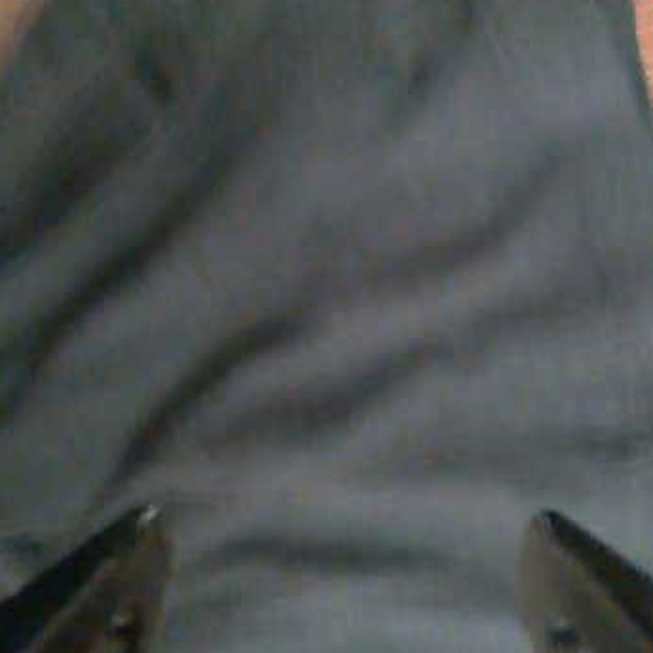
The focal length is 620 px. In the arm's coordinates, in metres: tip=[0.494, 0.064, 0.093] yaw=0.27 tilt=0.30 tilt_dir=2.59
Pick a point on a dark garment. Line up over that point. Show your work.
Dark garment: pixel (278, 287)
Going straight down, the gripper lands at: (409, 363)
Offset right in the image ≈ -0.042 m
Offset up in the image ≈ 0.022 m
Image right, in the arm's axes = (cos(yaw), sin(yaw)) = (cos(0.27), sin(0.27)) = (0.964, 0.267)
Image up, in the arm's axes = (-sin(yaw), cos(yaw)) = (-0.267, 0.964)
Move = offset right × image right + offset up × image up = -0.042 × (0.964, 0.267) + 0.022 × (-0.267, 0.964) = (-0.046, 0.010) m
New position = tip + move = (0.494, 0.064) + (-0.046, 0.010) = (0.448, 0.074) m
Distance to move = √((-0.046)² + 0.010²) = 0.047 m
Lined up before the move (within 0.02 m)? 0.047 ≥ 0.02, so no
